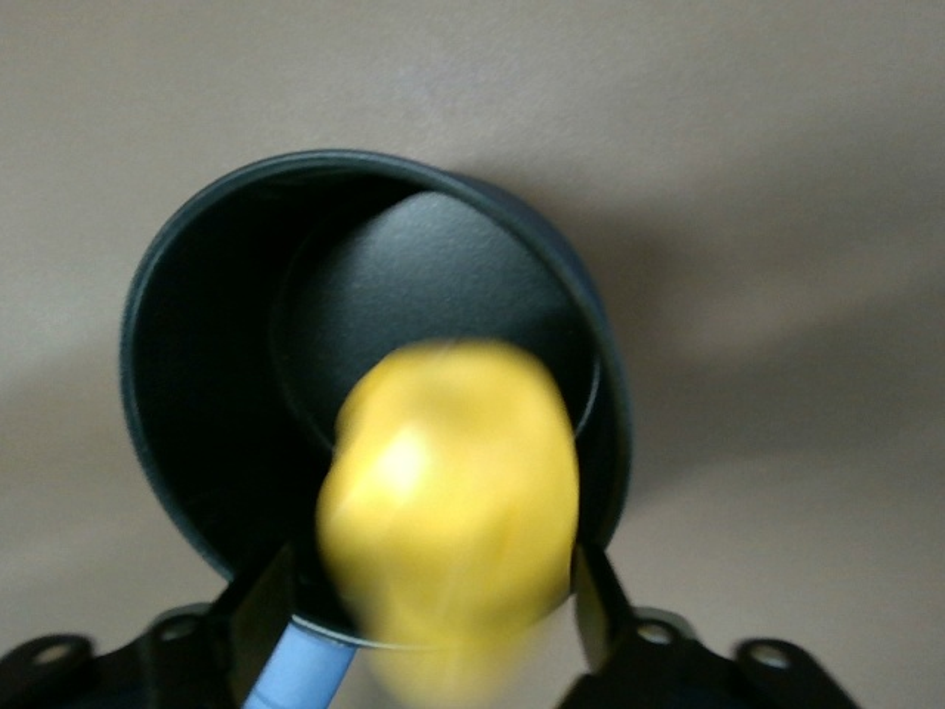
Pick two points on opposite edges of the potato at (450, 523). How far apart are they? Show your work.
Real size ≈ 7.4 cm
Endpoints: (316, 523), (576, 523)
Size in pixels = 576 − 316 = 260 px
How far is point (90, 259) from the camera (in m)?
0.29
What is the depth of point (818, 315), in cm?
21.9
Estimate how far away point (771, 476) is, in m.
0.24
